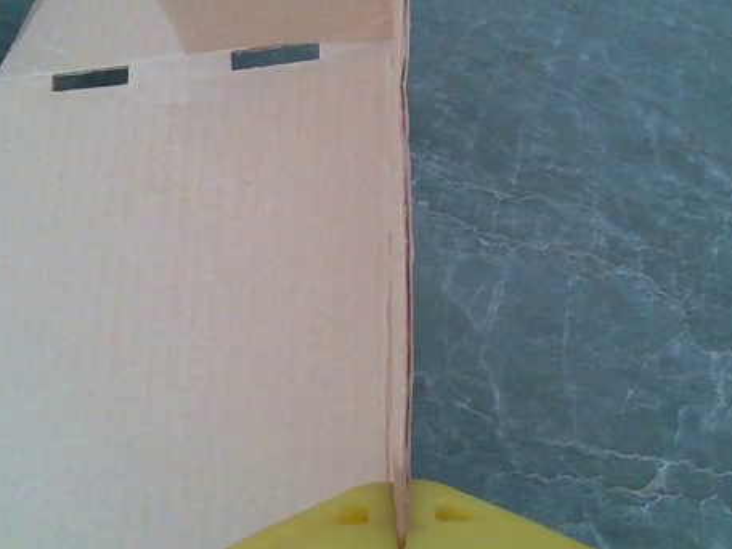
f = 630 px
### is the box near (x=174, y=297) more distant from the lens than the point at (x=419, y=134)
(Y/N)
N

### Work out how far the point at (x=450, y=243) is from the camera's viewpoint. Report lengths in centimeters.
19.7 centimeters

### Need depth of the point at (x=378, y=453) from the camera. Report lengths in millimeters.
117 millimeters

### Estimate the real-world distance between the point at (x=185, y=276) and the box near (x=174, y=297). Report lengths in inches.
0.2 inches

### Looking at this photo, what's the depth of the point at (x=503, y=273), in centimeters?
19.6 centimeters

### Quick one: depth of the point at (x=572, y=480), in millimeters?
172 millimeters

